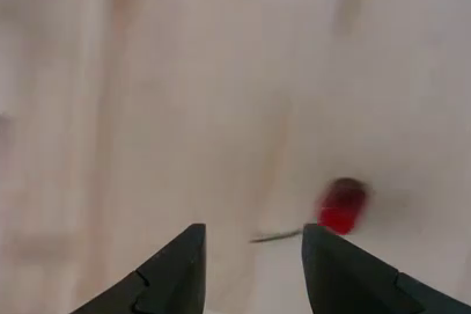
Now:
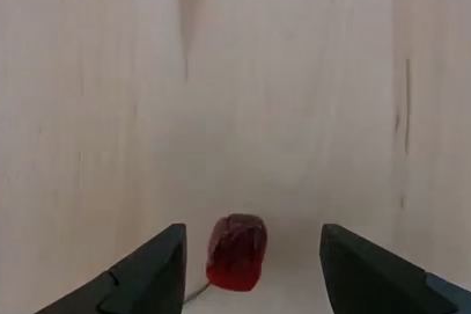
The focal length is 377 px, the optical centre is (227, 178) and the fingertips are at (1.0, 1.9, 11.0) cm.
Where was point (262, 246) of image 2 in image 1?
[360, 203]
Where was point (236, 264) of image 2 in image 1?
[336, 215]
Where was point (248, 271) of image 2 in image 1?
[345, 221]
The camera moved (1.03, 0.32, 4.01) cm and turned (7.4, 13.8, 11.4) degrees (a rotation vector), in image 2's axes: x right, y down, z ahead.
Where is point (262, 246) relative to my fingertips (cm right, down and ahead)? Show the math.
Match in image 1: (360, 203)
Lens distortion: small, but the shift is too small to rely on once the turn is undone
Estimated depth ≈ 12.4 cm
Right of the camera = (x - centre x) · depth / focal length = (262 - 227) · 12.4 / 377 = 1.2 cm
Down from the camera = (y - centre y) · depth / focal length = (246 - 178) · 12.4 / 377 = 2.2 cm
From the fingertips = (right, down, depth) - fingertips = (1.2, 2.2, 12.4) - (1.0, 1.9, 11.0) = (0.2, 0.3, 1.4) cm
Would closing now pinch that exact spot? maybe
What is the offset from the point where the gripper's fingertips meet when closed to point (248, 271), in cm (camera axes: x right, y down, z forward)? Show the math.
Match in image 1: (345, 221)
Lens distortion: small, but the shift is too small to rely on once the turn is undone
Estimated depth ≈ 11.7 cm
Right of the camera = (x - centre x) · depth / focal length = (248 - 227) · 11.7 / 377 = 0.7 cm
Down from the camera = (y - centre y) · depth / focal length = (271 - 178) · 11.7 / 377 = 2.9 cm
From the fingertips = (right, down, depth) - fingertips = (0.7, 2.9, 11.7) - (1.0, 1.9, 11.0) = (-0.3, 1.0, 0.7) cm
Would closing now pinch that exact spot? maybe
